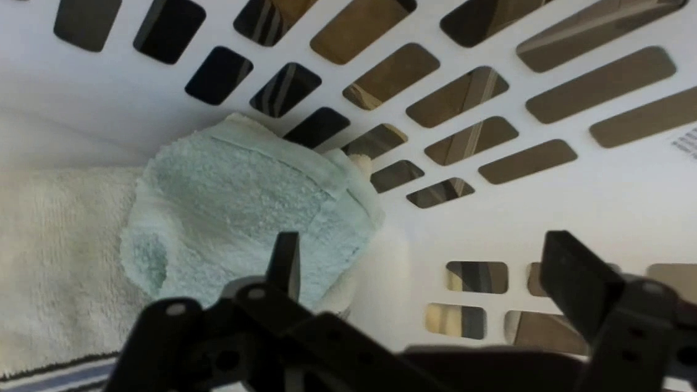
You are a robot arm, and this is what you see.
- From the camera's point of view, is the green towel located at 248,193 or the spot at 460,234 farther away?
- the spot at 460,234
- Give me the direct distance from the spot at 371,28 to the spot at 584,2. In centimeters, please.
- 8.5 centimeters
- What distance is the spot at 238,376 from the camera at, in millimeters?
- 115 millimeters
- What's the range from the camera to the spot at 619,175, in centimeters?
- 25.1 centimeters
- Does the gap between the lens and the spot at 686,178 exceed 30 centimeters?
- no
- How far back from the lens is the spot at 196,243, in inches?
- 8.5 inches
